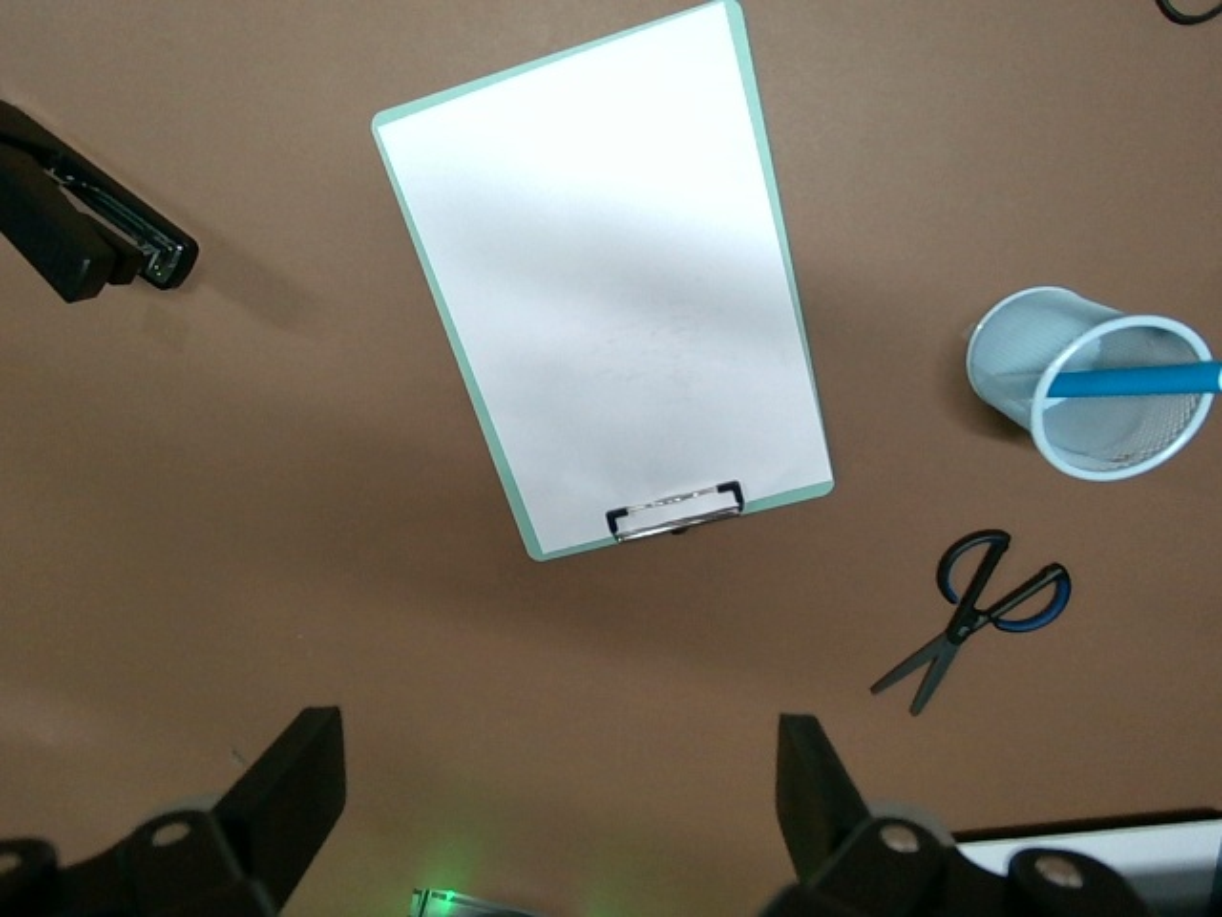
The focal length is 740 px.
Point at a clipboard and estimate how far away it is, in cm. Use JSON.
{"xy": [587, 190], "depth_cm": 44.4}
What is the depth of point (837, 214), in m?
0.443
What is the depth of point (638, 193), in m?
0.443
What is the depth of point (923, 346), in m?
0.470
